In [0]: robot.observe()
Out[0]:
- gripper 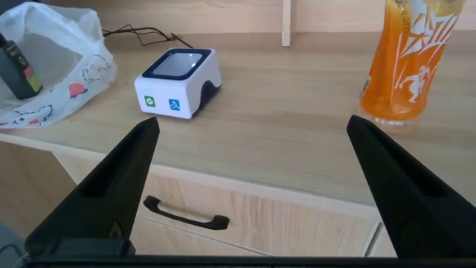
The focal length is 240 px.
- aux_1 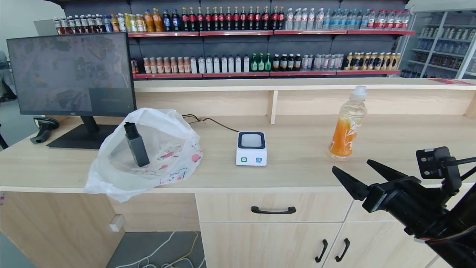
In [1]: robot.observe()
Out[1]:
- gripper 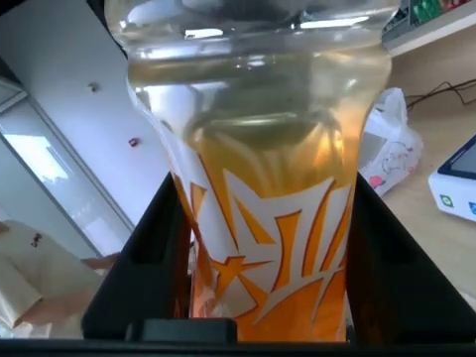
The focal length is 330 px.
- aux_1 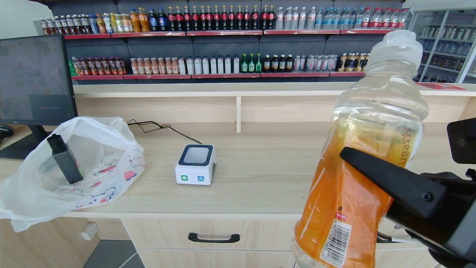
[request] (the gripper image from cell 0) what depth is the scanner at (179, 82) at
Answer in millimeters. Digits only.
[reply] 335
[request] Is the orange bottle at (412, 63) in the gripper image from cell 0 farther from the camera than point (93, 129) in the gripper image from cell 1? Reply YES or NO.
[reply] NO.
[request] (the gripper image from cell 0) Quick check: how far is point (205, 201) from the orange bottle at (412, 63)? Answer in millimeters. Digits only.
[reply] 275
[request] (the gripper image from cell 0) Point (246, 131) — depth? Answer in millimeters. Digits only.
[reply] 329
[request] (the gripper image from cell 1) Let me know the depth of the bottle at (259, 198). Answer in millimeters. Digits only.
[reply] 79
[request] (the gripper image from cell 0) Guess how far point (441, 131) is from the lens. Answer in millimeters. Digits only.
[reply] 286
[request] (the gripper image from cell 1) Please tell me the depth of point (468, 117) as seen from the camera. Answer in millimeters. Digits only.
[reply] 632
